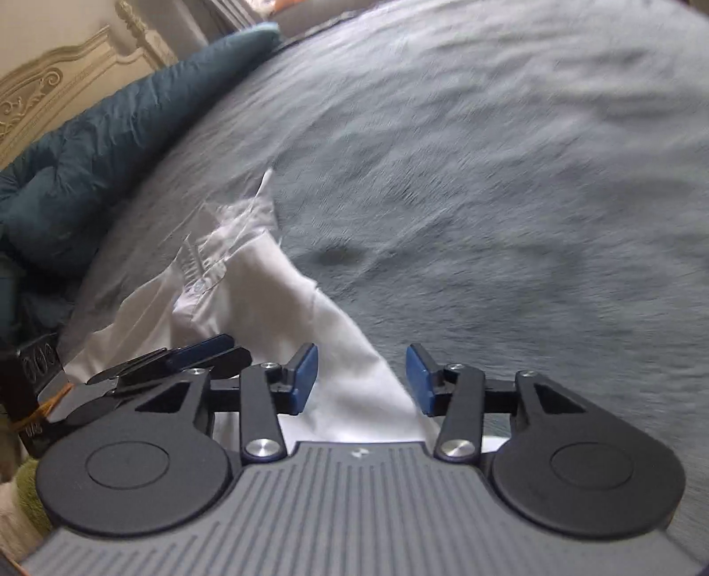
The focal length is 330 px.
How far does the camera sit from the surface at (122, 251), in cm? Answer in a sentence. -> The estimated depth of the surface at (122, 251) from the camera is 54.2 centimetres.
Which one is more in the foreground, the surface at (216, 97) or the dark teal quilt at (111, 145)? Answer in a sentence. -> Of the two, the surface at (216, 97) and the dark teal quilt at (111, 145), the one nearest the camera is the dark teal quilt at (111, 145).
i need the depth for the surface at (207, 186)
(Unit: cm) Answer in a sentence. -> From the viewpoint of this photo, the surface at (207, 186) is 46.8 centimetres away.
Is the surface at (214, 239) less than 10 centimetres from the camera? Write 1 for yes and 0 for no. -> 0
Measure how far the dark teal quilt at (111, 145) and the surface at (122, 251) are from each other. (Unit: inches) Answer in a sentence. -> The distance from the dark teal quilt at (111, 145) to the surface at (122, 251) is 15.3 inches.
